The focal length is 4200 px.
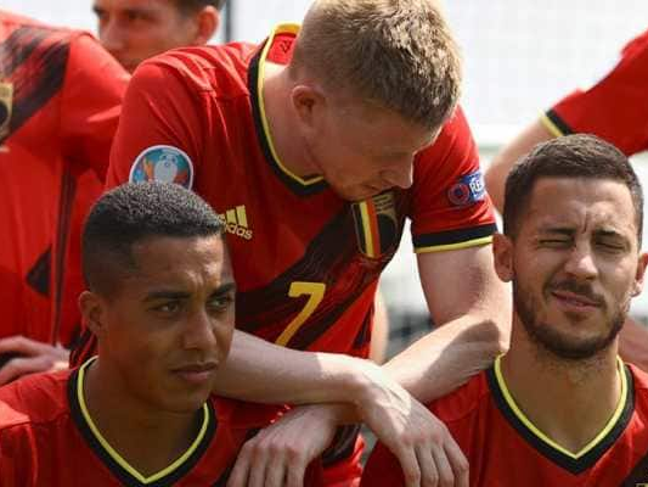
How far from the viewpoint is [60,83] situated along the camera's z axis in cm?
1012

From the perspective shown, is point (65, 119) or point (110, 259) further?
point (65, 119)

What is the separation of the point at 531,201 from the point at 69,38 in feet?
5.52

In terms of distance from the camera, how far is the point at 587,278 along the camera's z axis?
8.59m

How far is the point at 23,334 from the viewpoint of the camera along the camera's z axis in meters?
10.2

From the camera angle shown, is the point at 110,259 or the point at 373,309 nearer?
the point at 110,259

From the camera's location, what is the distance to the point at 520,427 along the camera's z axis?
886 cm

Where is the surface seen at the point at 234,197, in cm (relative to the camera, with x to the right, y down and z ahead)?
(-19, -10, 886)

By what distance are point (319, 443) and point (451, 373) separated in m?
0.56

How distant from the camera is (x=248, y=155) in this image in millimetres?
8869

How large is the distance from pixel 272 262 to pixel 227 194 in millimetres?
192

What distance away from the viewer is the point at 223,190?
8.86 m

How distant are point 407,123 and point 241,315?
2.64ft

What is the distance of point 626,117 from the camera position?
10.5 metres

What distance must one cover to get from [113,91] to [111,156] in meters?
1.08

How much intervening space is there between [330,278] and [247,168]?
1.15 ft

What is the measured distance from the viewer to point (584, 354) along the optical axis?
8761mm

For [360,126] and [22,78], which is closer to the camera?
[360,126]

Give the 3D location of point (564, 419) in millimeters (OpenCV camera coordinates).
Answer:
(512, 374, 8941)

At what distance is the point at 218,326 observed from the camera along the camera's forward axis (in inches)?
327

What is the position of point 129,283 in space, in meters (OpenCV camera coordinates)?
(-0.39, 0.08, 8.35)
